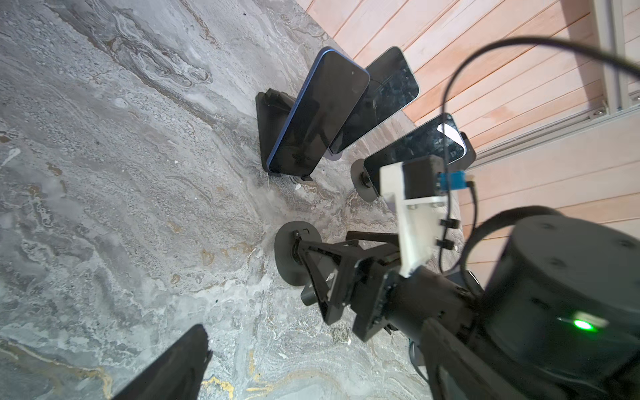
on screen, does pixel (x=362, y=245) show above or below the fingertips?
Pixel (x=362, y=245) appears above the fingertips in the picture.
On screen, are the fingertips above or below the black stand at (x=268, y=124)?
In the shot, the fingertips are below the black stand at (x=268, y=124).
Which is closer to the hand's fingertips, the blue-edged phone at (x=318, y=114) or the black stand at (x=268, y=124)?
The hand is nearer to either the blue-edged phone at (x=318, y=114) or the black stand at (x=268, y=124), and that one is the blue-edged phone.
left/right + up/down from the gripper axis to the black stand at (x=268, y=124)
To center the black stand at (x=268, y=124) on the tool axis, the gripper moves 0.062 m left and 0.041 m up.
